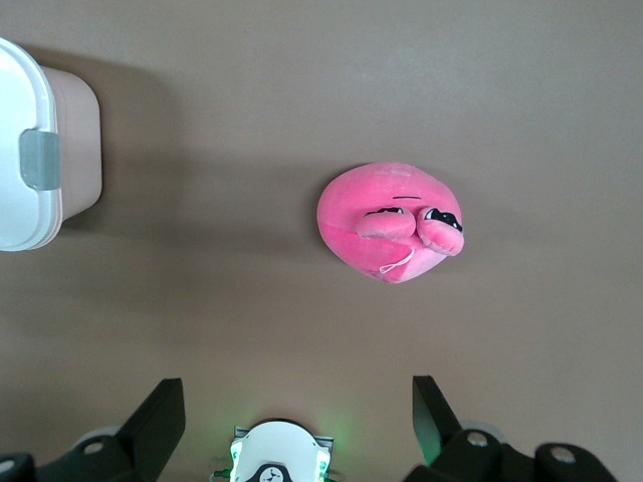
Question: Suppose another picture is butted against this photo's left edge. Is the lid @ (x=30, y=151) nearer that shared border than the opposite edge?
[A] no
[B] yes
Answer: [B]

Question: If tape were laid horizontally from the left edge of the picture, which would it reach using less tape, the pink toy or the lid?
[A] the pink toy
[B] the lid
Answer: [B]

